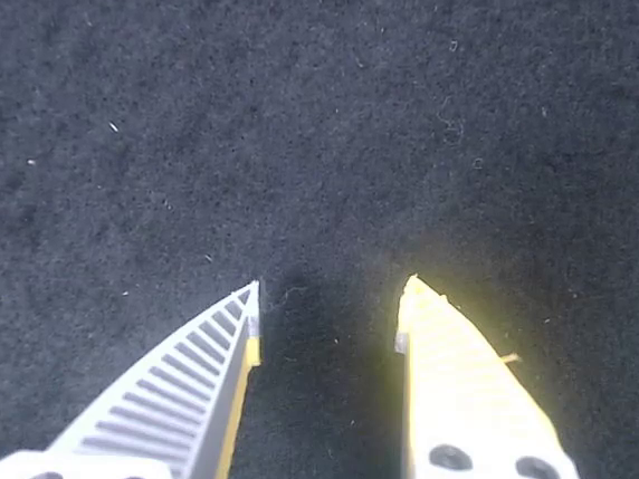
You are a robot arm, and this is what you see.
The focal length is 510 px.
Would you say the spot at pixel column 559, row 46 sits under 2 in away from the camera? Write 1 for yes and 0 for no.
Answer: 0
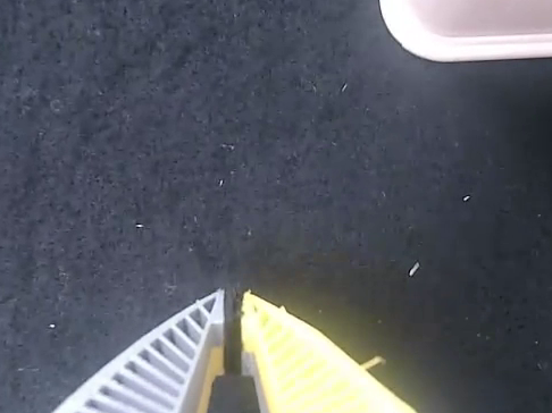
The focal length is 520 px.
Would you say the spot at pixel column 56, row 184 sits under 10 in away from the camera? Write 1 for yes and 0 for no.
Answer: 1
